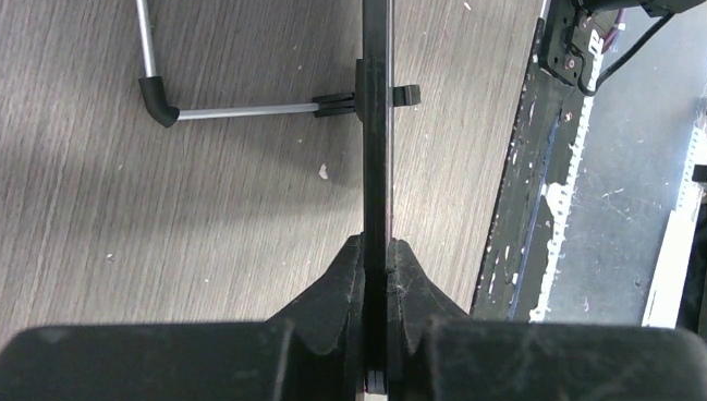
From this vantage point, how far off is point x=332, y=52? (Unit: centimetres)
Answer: ~30.0 cm
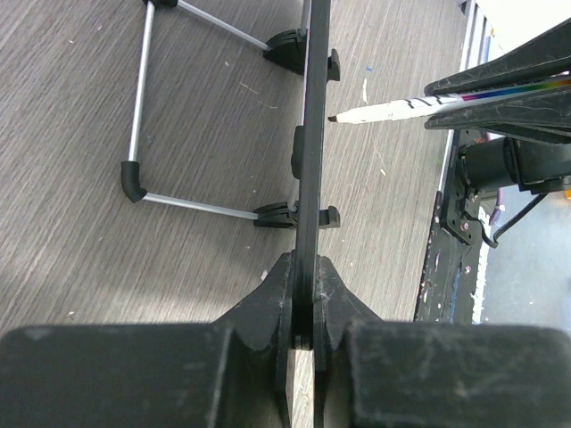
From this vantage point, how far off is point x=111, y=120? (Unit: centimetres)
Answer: ~25.1 cm
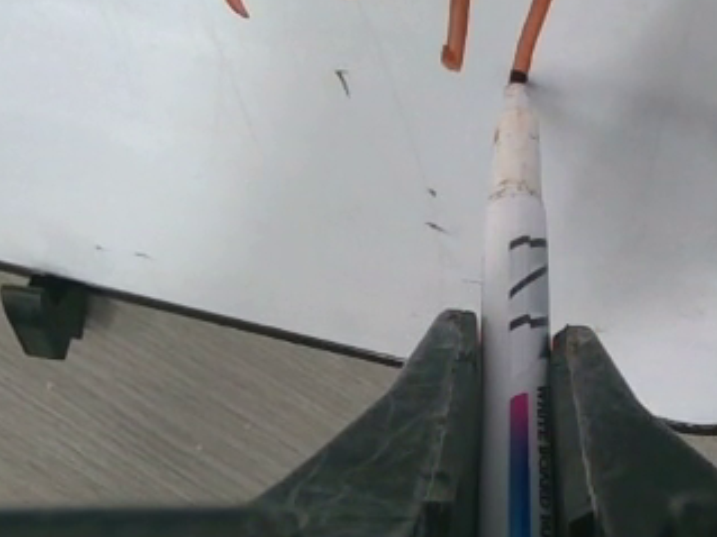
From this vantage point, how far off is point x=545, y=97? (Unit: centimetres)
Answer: ~18.2 cm
